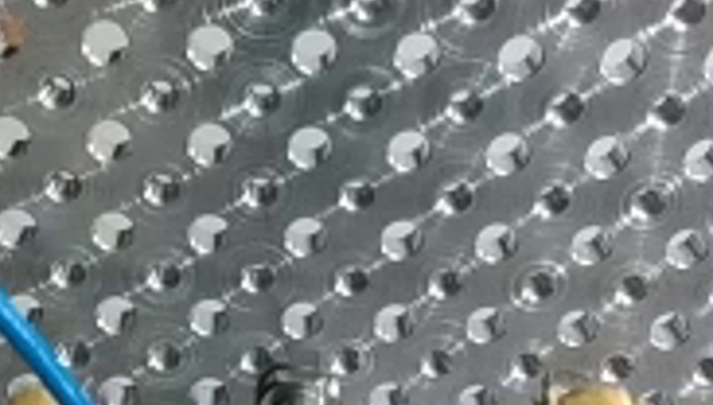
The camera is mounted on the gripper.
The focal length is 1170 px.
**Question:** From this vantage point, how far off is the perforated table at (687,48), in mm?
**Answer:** Roughly 230 mm.

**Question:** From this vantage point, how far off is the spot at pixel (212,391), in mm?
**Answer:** Roughly 256 mm.

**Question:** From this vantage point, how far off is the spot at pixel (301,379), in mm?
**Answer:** Roughly 250 mm.

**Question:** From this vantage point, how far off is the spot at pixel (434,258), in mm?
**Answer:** Roughly 246 mm.

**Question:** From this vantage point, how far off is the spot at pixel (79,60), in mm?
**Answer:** Roughly 223 mm.

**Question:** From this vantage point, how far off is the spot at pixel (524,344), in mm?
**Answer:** Roughly 256 mm.

